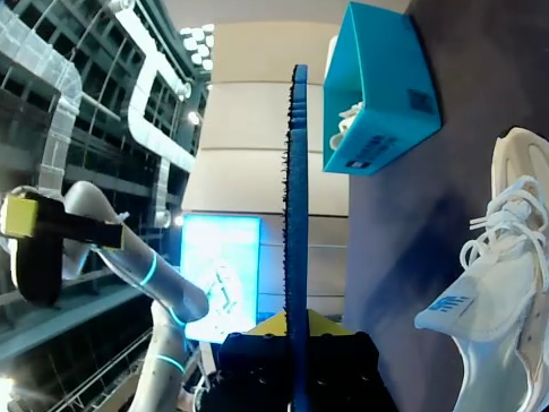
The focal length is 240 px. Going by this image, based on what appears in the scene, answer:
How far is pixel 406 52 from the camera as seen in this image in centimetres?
31.9

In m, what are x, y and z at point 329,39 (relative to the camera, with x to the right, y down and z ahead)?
(0.405, -1.372, 1.557)

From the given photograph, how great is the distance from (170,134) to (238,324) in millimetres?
5716

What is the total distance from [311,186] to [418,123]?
1.724 m

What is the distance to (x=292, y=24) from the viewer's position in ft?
4.719

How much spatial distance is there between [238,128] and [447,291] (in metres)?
2.349

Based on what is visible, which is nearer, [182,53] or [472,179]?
[472,179]

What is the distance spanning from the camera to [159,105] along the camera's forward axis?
523.3cm

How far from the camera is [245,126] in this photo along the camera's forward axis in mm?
2264

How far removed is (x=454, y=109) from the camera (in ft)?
0.866

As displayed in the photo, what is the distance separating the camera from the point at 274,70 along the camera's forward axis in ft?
6.956

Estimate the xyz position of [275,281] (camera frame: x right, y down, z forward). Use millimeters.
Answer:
(3, 620, 1904)

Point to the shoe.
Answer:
[521,295]

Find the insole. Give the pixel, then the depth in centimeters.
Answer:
(299,273), 7.9 centimeters

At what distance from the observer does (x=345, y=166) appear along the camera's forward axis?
58.4 cm

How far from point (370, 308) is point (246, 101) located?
2276 mm

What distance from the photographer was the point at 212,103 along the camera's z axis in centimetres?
231.2

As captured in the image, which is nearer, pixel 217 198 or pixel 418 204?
pixel 418 204

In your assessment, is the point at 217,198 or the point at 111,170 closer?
the point at 217,198
